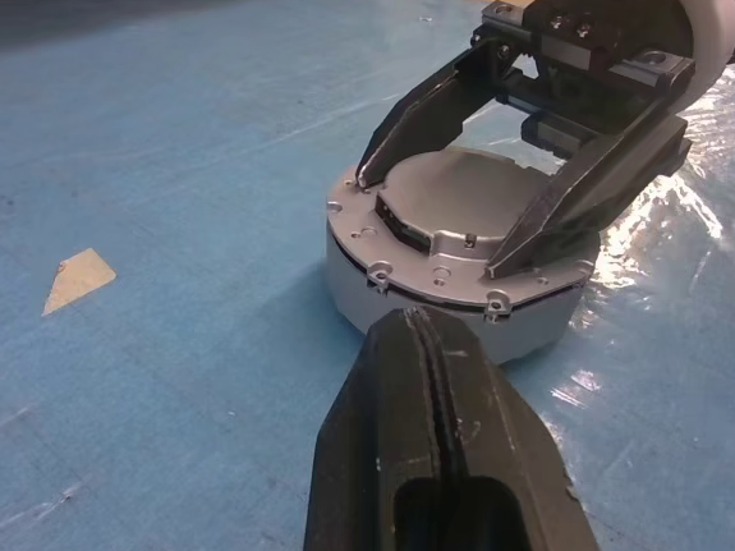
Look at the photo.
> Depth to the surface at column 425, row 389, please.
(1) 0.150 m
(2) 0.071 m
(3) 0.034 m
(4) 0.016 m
2
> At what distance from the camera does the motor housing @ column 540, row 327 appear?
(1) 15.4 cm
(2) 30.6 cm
1
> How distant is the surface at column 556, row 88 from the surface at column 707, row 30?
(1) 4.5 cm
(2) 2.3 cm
1
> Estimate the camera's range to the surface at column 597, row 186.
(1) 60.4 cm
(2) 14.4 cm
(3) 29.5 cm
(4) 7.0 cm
2
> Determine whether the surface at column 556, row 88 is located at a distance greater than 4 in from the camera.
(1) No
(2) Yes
2
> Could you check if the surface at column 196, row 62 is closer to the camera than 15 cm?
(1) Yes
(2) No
2
